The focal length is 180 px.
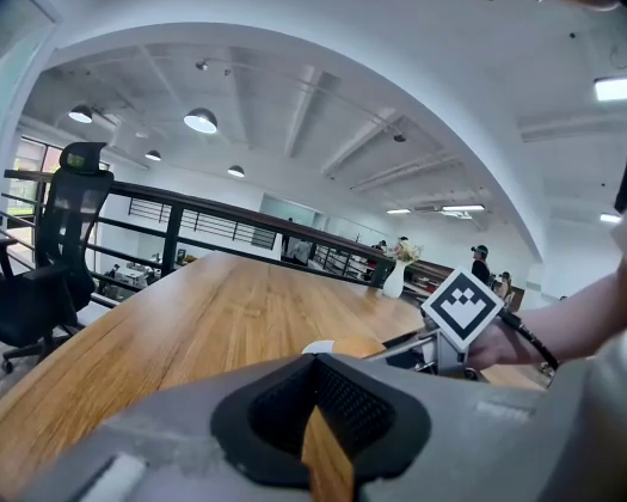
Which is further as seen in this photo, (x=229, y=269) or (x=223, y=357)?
(x=229, y=269)

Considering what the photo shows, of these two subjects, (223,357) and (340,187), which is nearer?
(223,357)

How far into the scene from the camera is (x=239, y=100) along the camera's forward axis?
3.157 meters

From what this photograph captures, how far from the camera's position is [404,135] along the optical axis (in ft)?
7.747

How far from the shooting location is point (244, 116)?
3.785m

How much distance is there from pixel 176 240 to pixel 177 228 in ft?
0.214

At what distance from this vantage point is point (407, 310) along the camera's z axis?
732 mm

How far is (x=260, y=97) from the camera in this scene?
3.119 m

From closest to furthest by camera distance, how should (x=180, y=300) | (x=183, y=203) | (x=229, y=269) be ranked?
(x=180, y=300), (x=229, y=269), (x=183, y=203)

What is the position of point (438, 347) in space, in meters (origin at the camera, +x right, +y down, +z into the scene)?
(0.130, 0.098, 0.150)

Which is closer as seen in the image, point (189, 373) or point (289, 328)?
point (189, 373)

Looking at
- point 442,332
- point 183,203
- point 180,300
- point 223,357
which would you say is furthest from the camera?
point 183,203

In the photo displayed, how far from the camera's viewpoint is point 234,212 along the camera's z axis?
85.6 cm

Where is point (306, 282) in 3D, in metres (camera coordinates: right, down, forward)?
(-0.029, 0.128, 0.716)

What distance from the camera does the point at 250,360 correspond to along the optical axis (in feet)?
0.711

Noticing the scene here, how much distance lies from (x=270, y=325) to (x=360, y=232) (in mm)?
6132

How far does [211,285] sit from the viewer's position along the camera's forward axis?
411 millimetres

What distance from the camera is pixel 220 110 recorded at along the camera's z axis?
350.0 centimetres

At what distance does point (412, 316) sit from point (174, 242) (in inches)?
47.72

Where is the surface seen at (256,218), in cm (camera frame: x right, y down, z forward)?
(-29.1, -16.9, 88.6)

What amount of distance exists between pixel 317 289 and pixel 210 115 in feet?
9.317

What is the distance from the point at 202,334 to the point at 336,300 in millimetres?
443

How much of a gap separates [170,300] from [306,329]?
10.87 inches
